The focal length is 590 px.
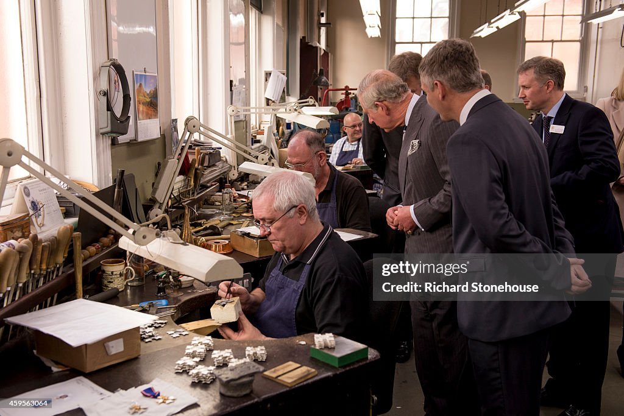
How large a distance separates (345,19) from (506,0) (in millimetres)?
3649

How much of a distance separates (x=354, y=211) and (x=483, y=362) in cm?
189

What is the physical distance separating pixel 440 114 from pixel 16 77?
6.36 ft

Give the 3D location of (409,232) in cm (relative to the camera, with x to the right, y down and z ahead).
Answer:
(47, 12, 285)

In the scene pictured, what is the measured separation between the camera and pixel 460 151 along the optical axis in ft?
6.68

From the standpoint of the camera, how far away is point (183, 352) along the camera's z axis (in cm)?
190

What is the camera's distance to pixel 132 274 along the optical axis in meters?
2.69

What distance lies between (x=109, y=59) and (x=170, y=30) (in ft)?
4.99

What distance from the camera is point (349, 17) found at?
13805 mm

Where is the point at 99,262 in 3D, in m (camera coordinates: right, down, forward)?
(-0.91, 0.23, 2.52)

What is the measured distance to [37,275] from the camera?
6.93 feet

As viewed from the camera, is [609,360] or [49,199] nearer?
[49,199]

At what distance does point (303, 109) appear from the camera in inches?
178

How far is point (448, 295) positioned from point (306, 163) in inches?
60.1

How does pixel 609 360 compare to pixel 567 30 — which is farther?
pixel 567 30

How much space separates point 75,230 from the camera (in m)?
2.58

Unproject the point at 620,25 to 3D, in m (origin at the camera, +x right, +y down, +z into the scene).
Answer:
(5.37, -3.17, 10.22)

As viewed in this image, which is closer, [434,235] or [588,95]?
[434,235]

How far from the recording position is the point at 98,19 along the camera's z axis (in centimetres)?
294

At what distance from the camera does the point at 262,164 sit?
344 centimetres

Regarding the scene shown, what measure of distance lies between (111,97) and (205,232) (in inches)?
42.9

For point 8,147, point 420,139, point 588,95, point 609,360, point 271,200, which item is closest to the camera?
point 8,147

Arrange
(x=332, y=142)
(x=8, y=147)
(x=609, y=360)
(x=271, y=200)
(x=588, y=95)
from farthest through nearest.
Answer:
(x=588, y=95)
(x=332, y=142)
(x=609, y=360)
(x=271, y=200)
(x=8, y=147)
